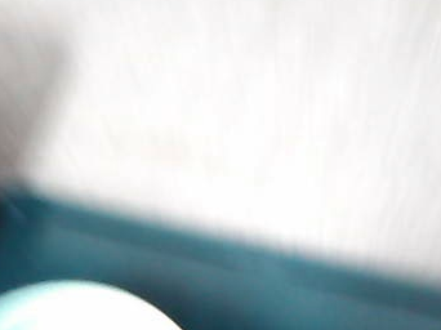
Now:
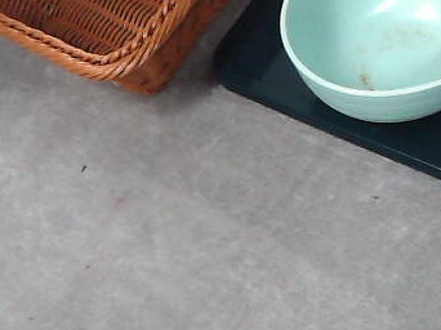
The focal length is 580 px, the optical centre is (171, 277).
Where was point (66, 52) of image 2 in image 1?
out of view
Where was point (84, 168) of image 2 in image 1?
out of view
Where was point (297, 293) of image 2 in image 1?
out of view
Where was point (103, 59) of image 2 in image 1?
out of view
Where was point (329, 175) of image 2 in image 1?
out of view
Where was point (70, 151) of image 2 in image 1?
out of view
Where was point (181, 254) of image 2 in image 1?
out of view
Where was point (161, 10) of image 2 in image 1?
out of view
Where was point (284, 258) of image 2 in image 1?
out of view
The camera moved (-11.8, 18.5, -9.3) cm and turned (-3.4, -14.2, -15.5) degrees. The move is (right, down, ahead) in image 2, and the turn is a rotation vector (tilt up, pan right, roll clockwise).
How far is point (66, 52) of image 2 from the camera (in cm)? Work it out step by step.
In image 1: out of view, so can't triangulate
Estimated depth ~ 36.9 cm
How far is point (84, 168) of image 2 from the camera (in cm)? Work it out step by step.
In image 1: out of view, so can't triangulate
Estimated depth ~ 41.2 cm
